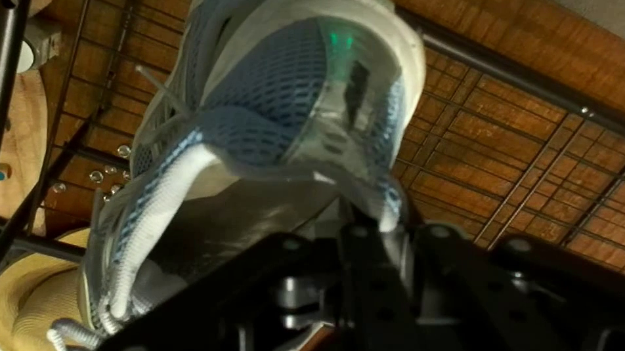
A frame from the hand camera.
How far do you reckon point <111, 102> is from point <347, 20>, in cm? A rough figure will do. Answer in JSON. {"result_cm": 57}
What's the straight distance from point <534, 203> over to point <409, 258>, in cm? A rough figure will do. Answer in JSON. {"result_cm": 79}
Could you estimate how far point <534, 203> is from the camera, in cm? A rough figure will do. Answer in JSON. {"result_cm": 85}
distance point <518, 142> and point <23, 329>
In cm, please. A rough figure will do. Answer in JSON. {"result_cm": 82}
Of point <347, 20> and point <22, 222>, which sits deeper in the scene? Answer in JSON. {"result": "point <22, 222>"}
